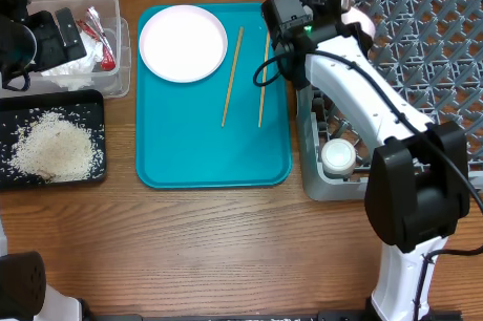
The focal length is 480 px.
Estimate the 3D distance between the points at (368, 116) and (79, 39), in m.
0.37
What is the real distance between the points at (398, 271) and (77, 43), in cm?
49.5
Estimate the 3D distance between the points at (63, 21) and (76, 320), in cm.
40.6
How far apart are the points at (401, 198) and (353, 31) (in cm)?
33.4
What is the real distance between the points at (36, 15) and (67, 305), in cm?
38.5
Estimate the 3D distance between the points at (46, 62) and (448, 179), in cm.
48.7
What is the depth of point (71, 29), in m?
0.63
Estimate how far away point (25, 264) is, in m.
0.45
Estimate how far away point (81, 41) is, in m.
0.63
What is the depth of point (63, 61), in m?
0.62
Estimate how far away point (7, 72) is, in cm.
61.5
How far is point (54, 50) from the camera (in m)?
0.61
